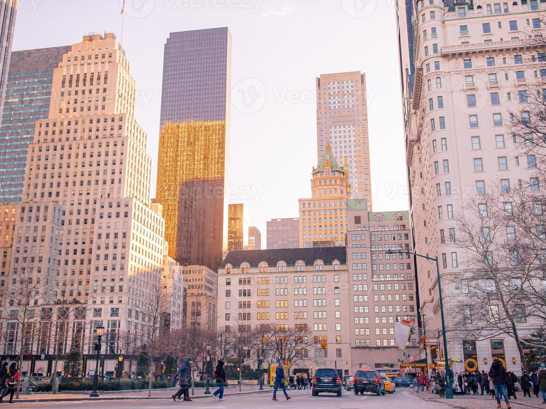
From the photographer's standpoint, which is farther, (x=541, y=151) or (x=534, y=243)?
(x=541, y=151)

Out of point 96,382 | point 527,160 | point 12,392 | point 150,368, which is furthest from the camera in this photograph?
point 527,160

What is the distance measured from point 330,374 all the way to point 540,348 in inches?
913

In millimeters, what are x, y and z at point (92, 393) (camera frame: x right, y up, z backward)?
(-12317, -12934, -36874)

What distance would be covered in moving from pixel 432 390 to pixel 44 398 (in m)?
35.0

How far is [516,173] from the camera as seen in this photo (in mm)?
77055

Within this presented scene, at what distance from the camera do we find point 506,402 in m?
23.8

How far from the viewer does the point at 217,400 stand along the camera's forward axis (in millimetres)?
32010

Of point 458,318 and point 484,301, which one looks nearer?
point 484,301

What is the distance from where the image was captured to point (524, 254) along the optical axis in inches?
1636

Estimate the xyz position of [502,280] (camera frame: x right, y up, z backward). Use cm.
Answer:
(2107, -700, -4922)

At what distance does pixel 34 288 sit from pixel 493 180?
61196mm

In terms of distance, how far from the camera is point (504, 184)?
76880 mm

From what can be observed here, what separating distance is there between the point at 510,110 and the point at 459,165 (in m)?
11.0

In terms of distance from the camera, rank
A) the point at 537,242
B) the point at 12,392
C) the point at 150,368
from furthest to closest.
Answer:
the point at 537,242, the point at 150,368, the point at 12,392

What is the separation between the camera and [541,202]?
24674 millimetres

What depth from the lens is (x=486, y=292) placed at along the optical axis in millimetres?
46084

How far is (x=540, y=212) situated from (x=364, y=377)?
23755 mm

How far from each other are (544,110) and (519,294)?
78.0ft

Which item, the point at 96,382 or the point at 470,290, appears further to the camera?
the point at 470,290

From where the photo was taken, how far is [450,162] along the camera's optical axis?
258 feet

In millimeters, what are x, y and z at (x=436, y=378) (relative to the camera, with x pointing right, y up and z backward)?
(14910, -15877, -48828)

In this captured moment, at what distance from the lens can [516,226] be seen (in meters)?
62.7
